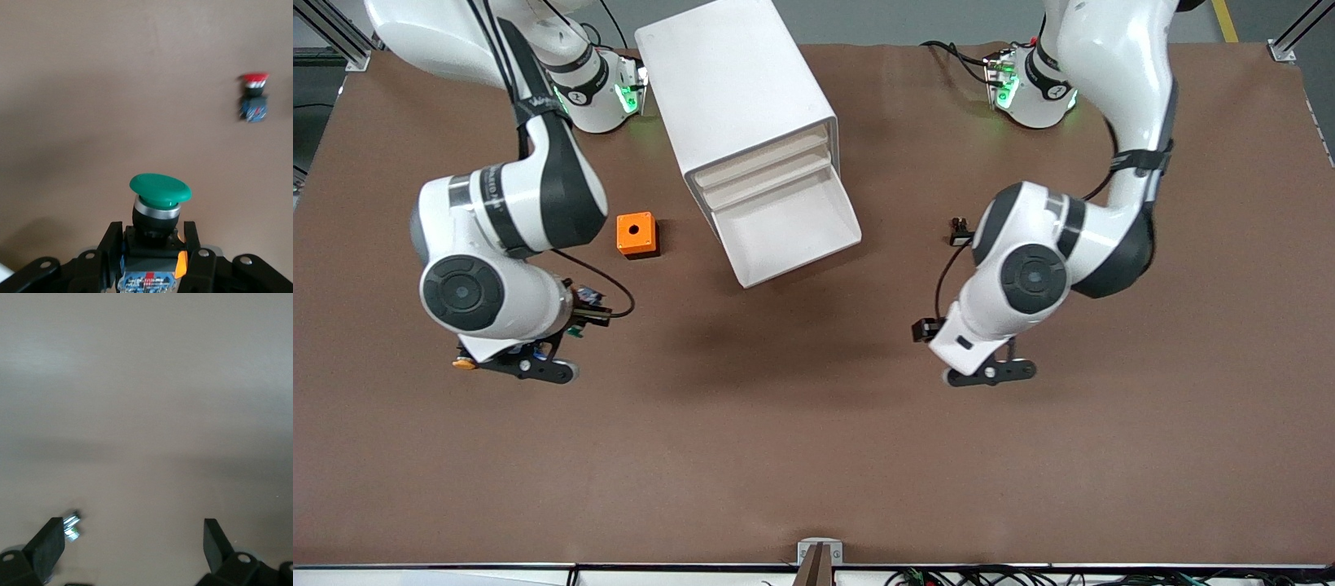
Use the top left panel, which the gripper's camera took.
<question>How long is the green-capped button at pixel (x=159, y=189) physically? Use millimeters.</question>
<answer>Looks like 35 millimeters.</answer>
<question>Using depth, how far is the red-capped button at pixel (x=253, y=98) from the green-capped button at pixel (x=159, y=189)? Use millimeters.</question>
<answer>They're about 311 millimeters apart.</answer>
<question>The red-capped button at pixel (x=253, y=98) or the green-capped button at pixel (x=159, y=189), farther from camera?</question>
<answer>The red-capped button is more distant.</answer>
